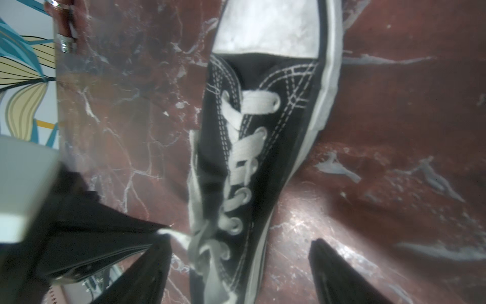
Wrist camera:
- Give the lateral move that would center the gripper on the scuffed white toe cap at (269, 26). (Unit: centimeters)
- Relative to the jaws, the side-to-side position of the scuffed white toe cap at (269, 26) is 1.4 centimeters right.
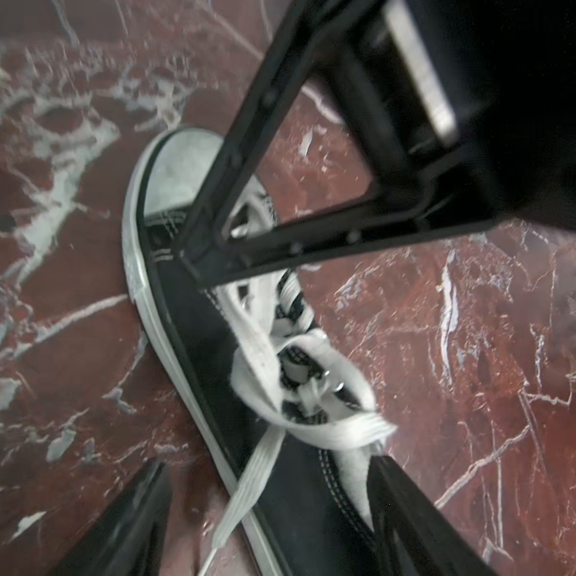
- Give the lateral move that would center the gripper on the sneaker at (277, 397). (Unit: centimeters)
- Relative to the jaws, the side-to-side position of the sneaker at (277, 397) is 0.3 centimeters right.
